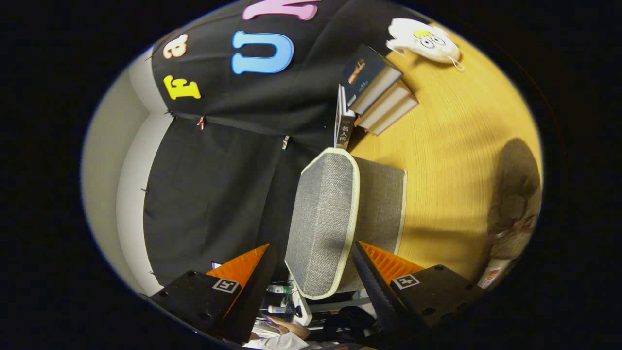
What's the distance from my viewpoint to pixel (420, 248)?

0.210 m.

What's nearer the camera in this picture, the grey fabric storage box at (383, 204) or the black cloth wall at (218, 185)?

The grey fabric storage box.

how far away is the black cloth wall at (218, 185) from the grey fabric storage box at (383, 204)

1.043 m.

